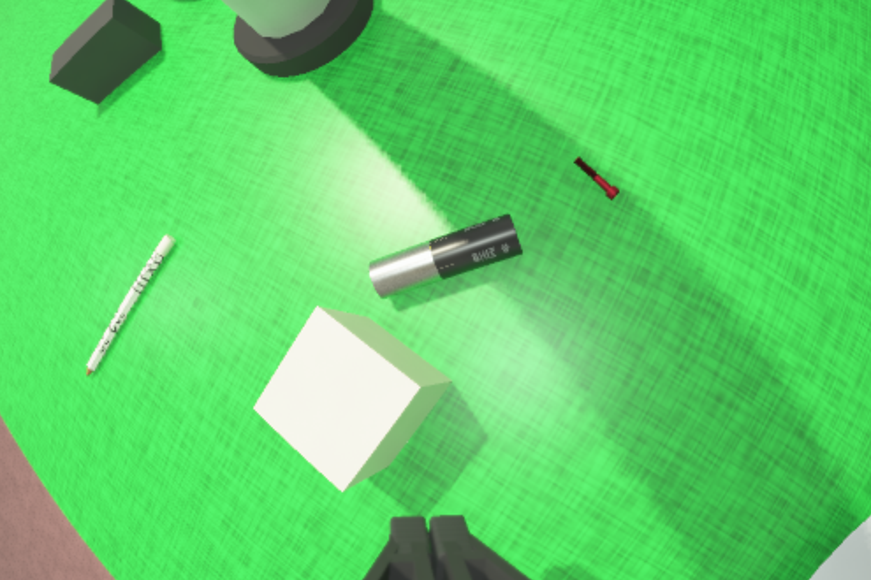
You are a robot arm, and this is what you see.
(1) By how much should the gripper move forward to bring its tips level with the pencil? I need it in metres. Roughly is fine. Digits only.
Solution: 0.18
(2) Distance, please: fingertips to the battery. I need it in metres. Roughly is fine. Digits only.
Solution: 0.12
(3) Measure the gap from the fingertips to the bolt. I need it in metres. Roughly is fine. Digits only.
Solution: 0.16
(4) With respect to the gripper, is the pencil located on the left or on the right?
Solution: left
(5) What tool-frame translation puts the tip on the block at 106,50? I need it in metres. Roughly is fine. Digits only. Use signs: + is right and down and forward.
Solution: [-0.22, -0.24, 0.21]
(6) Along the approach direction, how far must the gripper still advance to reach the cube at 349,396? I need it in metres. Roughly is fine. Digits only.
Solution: 0.06
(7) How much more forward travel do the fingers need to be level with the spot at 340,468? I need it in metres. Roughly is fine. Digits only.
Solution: 0.06
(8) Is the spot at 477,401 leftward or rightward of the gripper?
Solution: right
